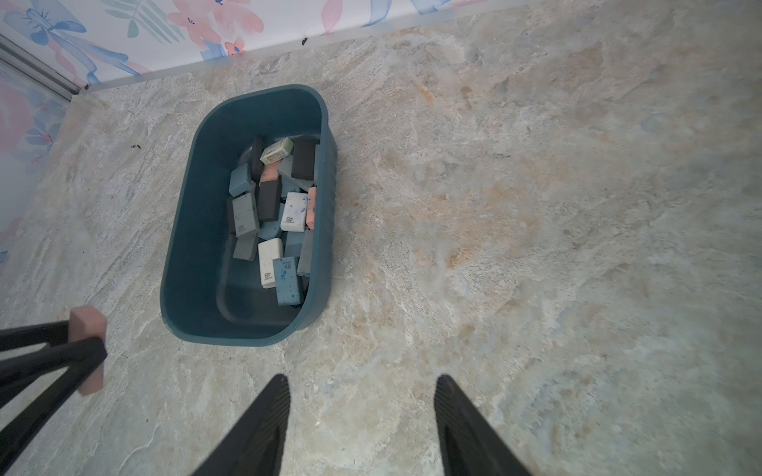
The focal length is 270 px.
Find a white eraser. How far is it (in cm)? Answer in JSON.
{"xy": [295, 215], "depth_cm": 29.2}
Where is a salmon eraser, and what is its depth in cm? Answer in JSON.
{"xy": [85, 318], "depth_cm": 15.6}
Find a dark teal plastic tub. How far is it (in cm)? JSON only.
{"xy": [218, 308], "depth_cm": 30.1}
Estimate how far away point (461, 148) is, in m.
0.286
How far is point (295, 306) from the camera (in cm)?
27.6
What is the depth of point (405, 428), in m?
0.231
